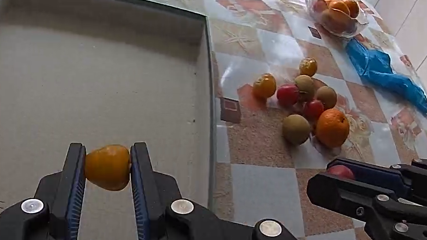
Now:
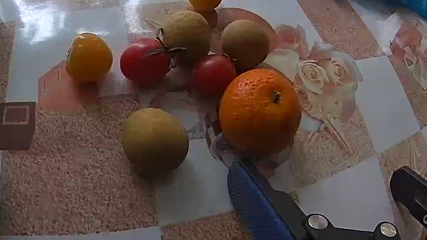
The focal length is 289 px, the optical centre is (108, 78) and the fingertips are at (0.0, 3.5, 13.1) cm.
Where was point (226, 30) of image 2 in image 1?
[320, 88]
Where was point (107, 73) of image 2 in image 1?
[271, 96]
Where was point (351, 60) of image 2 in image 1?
[369, 120]
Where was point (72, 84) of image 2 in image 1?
[253, 96]
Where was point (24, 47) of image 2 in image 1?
[224, 70]
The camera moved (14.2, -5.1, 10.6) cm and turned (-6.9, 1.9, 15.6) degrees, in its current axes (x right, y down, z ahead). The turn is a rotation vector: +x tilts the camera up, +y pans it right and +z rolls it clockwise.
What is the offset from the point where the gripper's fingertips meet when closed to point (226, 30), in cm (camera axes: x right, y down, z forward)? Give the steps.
Match in image 1: (320, 88)
Lens distortion: too large to triangulate
Depth by eye ≈ 13.6 cm
Right of the camera ≈ 6.0 cm
Down from the camera ≈ -2.4 cm
Offset = (right, down, depth) − fingertips = (6.0, -2.4, 13.6) − (0.0, 3.5, 13.1) = (6.0, -5.9, 0.5) cm
Between the fingers? no
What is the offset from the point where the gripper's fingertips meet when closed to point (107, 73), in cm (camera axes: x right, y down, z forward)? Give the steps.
Match in image 1: (271, 96)
Lens distortion: too large to triangulate
Depth by eye ≈ 13.8 cm
Right of the camera = (x − centre x) × depth ÷ focal length = (107 − 108) × 13.8 ÷ 289 = 0.0 cm
Down from the camera = (y − centre y) × depth ÷ focal length = (73 − 78) × 13.8 ÷ 289 = -0.2 cm
Offset = (right, down, depth) − fingertips = (0.0, -0.2, 13.8) − (0.0, 3.5, 13.1) = (0.0, -3.7, 0.7) cm
Between the fingers? no
